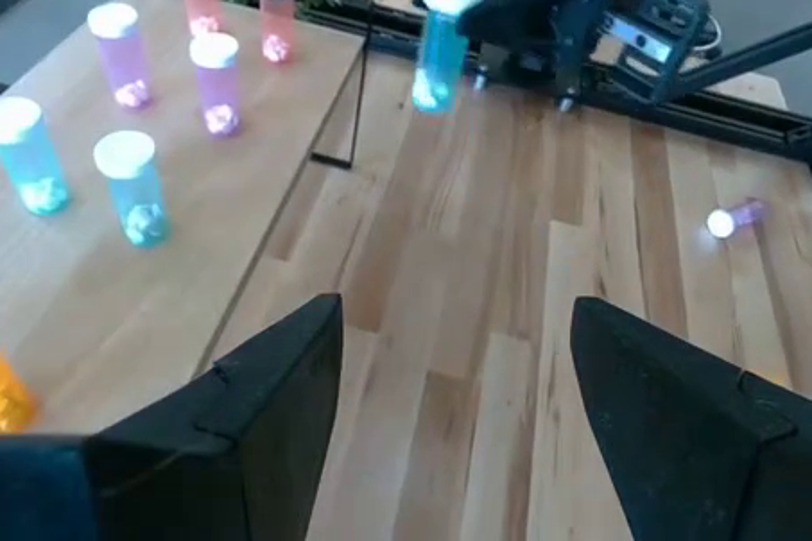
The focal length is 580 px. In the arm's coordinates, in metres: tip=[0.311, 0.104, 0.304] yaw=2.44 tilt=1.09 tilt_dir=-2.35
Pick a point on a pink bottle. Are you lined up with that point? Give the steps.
Pink bottle: pixel (112, 20)
Where the gripper would land if lowered vertically: below the picture
Gap right in the picture: about -0.177 m
Gap up in the picture: about 0.258 m
Picture right, in the arm's axes = (cos(yaw), sin(yaw)) = (cos(2.44), sin(2.44)) = (-0.764, 0.645)
Picture up, in the arm's axes = (-sin(yaw), cos(yaw)) = (-0.645, -0.764)
Move = gap right * picture right + gap up * picture up = -0.177 * (-0.764, 0.645) + 0.258 * (-0.645, -0.764) = (-0.031, -0.311) m
New position = tip + move = (0.311, 0.104) + (-0.031, -0.311) = (0.280, -0.207) m
Distance to move = sqrt((-0.031)^2 + (-0.311)^2) = 0.313 m
Lined up (within 0.02 m)? 0.313 >= 0.02, so no
